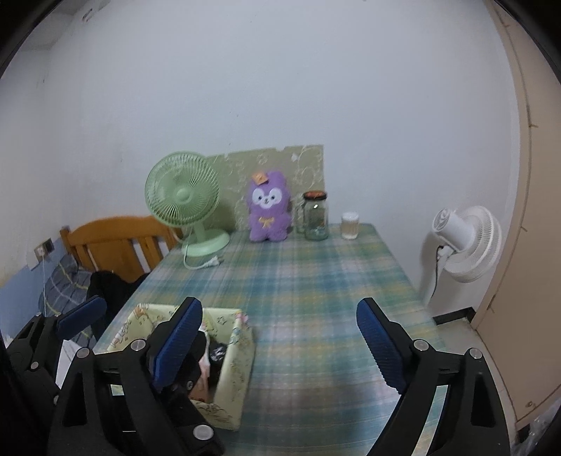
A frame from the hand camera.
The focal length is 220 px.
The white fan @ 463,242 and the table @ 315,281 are twenty-two inches apart.
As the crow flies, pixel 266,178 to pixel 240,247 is nine inches.
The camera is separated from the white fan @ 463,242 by twenty-one inches.
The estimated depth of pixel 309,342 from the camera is thirteen inches.
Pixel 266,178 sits twenty-six inches from the camera.
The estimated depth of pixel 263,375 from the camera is eleven inches.
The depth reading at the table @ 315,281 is nineteen inches.
